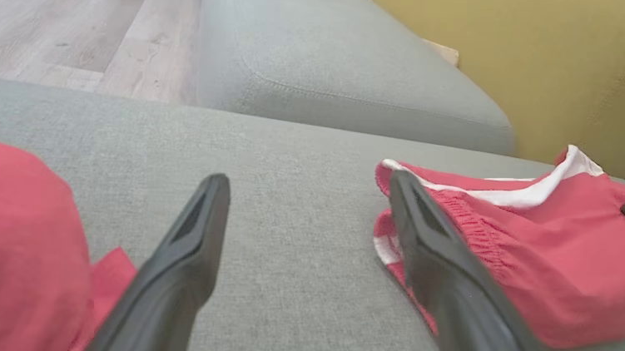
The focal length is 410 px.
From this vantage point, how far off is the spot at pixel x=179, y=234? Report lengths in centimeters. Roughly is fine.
Maybe 9cm.
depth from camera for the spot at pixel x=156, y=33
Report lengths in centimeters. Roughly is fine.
146cm from the camera.
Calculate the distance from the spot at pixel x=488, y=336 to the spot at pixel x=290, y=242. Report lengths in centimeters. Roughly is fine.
It's about 20cm.
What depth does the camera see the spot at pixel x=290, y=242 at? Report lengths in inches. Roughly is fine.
Roughly 10in.
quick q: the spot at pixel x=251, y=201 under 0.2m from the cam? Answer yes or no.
no
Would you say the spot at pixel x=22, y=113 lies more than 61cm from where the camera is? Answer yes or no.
no
